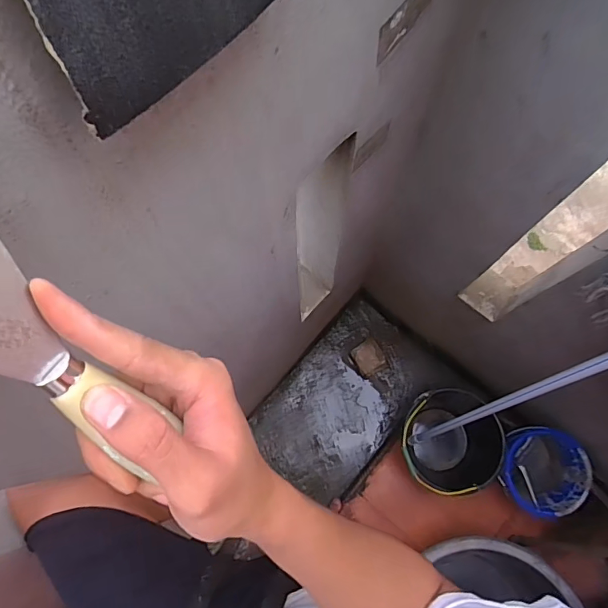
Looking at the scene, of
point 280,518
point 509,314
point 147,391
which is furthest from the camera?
point 509,314

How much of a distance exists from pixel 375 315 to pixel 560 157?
109.0 centimetres

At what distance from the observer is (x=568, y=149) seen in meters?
0.577

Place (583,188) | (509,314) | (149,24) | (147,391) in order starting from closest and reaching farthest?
(149,24)
(147,391)
(509,314)
(583,188)

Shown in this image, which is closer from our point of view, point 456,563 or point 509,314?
point 509,314

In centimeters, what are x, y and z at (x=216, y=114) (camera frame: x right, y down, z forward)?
(-5.7, -12.2, 29.1)

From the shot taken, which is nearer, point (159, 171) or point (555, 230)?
point (159, 171)

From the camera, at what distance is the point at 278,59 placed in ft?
1.001

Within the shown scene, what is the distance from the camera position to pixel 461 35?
21.11 inches

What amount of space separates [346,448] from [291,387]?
273 millimetres

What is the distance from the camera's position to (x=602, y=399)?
3.487 feet

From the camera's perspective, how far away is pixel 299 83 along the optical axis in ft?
1.150

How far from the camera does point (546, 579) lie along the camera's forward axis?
45.22 inches

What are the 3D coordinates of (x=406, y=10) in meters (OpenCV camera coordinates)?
(0.092, -0.266, 0.408)

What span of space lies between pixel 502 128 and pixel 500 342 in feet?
2.075

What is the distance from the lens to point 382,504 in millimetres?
1445

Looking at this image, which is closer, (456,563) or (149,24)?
(149,24)

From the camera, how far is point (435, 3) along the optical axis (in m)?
0.453

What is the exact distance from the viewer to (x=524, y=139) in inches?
24.26

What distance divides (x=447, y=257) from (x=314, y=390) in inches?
29.25

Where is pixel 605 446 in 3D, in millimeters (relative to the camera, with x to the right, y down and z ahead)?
(781, 369, 1167)

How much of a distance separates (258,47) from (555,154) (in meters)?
0.481

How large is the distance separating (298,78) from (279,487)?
0.290 m
